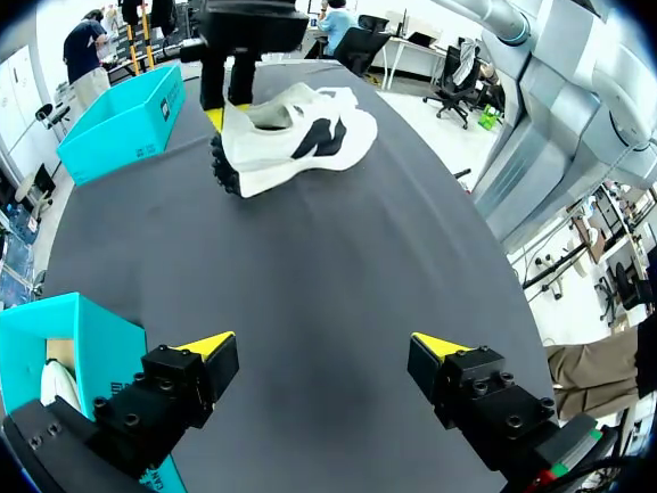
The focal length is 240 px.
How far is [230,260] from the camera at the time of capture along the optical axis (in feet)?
1.071

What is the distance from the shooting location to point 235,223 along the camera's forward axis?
0.360 metres

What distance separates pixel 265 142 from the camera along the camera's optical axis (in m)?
0.240

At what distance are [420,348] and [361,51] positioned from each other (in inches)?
97.76

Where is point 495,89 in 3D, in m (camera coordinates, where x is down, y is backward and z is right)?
(-2.090, -2.098, 2.244)

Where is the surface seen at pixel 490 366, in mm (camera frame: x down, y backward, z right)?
(46, -68, 62)

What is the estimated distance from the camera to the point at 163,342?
248mm

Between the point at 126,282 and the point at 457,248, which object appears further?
the point at 457,248

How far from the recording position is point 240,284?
311 mm

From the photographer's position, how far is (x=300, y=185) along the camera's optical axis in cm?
42.0

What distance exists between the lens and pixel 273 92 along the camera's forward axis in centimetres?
62.3

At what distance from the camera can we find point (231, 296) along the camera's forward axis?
300mm

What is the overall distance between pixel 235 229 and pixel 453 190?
45.6cm

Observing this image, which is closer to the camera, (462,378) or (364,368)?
(462,378)

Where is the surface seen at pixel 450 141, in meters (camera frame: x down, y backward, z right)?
(-1.078, -2.087, 1.261)

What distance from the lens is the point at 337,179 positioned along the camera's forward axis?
0.440m

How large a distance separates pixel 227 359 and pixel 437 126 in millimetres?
2816

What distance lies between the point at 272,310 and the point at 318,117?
25.6 cm

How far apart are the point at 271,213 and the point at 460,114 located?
10.317 ft

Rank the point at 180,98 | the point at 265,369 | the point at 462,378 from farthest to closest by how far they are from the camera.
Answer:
the point at 180,98 → the point at 265,369 → the point at 462,378

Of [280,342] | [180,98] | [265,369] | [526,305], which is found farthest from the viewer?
[180,98]

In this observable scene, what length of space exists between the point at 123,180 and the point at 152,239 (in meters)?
0.222

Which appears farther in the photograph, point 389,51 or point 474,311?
point 389,51
